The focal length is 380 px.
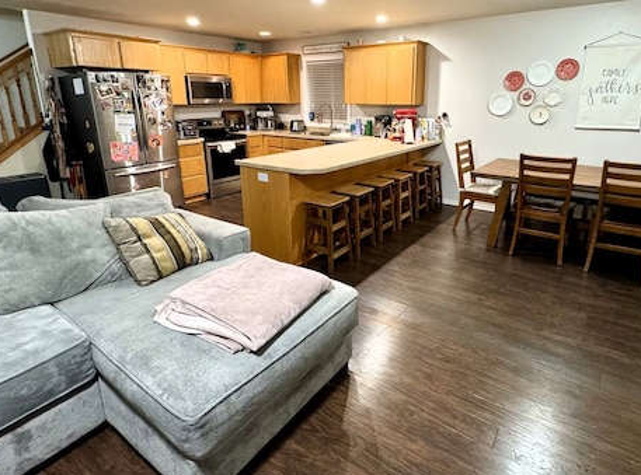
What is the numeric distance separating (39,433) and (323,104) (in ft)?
18.4

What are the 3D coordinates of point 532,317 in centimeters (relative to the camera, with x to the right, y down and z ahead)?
(147, 54, 257)

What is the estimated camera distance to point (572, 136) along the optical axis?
4081 mm

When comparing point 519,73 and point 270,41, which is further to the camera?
point 270,41

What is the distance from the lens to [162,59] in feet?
16.8

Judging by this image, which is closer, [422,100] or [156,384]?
[156,384]

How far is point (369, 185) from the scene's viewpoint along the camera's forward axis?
379cm

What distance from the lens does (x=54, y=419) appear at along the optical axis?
65.1 inches

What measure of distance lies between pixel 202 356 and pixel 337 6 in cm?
372

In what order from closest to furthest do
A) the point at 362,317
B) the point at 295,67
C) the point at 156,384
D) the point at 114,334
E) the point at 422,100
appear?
the point at 156,384 < the point at 114,334 < the point at 362,317 < the point at 422,100 < the point at 295,67

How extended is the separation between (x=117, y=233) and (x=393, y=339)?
173cm

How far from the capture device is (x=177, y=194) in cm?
524

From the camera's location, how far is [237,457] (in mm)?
1528

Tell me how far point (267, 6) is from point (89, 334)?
352 cm

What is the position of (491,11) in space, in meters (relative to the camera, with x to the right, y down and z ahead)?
(1.95, -2.57, 3.99)

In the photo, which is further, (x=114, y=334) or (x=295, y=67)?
(x=295, y=67)

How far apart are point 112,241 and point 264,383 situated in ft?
4.20

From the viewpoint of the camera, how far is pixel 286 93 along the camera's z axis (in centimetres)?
625

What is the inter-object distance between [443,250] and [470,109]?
2.14 m

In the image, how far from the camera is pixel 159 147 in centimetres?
484

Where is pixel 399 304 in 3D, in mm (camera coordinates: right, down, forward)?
(584, 478, 2777)

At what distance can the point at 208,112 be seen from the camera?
617 centimetres

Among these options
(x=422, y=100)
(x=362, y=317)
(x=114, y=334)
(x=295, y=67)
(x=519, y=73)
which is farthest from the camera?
(x=295, y=67)
